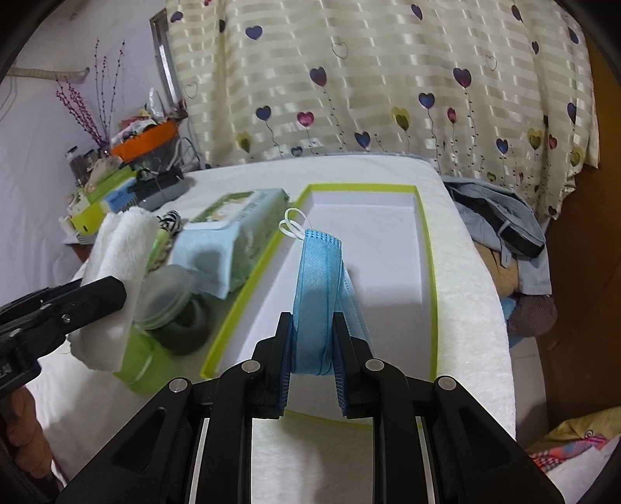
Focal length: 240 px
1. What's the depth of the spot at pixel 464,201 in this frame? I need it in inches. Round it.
20
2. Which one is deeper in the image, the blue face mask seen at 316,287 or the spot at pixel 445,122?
spot at pixel 445,122
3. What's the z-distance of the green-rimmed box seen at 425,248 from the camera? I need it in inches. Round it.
9
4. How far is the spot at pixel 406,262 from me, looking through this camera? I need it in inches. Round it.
9
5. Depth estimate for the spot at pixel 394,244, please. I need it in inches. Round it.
10
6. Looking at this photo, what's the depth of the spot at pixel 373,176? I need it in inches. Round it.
16
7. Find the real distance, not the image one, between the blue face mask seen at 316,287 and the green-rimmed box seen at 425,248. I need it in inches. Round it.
6
